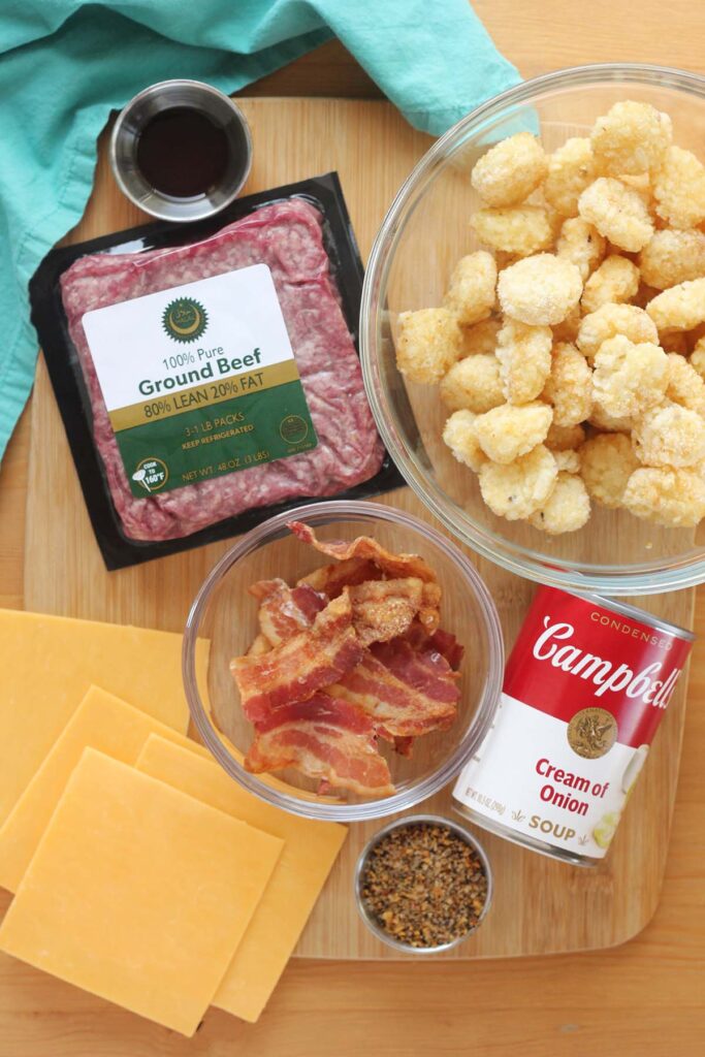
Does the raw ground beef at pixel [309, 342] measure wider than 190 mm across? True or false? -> false
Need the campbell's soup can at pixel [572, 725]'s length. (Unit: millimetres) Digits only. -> 97
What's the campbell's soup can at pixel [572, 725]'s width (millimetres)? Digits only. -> 58
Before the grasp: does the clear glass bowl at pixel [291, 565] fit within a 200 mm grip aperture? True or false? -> true
